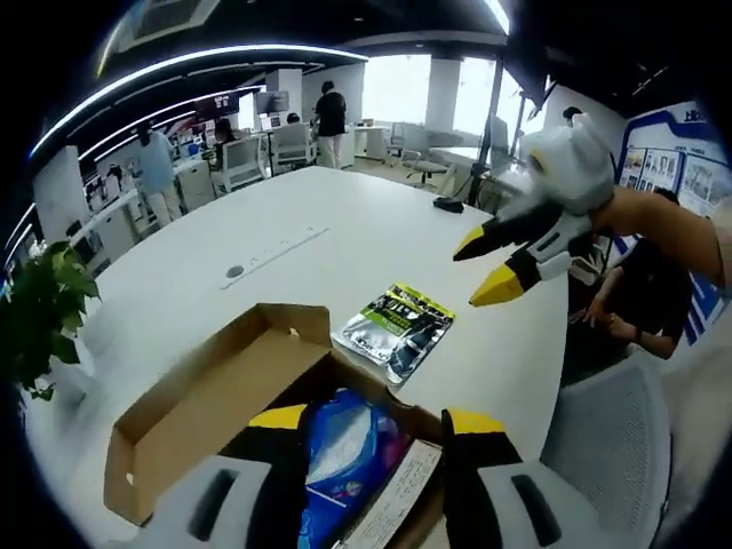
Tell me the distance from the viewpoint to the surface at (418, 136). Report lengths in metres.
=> 3.37
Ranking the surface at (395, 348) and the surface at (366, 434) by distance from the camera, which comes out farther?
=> surface at (395, 348)
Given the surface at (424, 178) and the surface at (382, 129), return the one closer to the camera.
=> surface at (424, 178)
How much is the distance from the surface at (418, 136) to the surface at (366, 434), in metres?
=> 4.33
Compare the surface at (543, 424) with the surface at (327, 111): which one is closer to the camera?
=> surface at (543, 424)
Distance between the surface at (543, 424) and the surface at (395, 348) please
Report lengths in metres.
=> 0.24
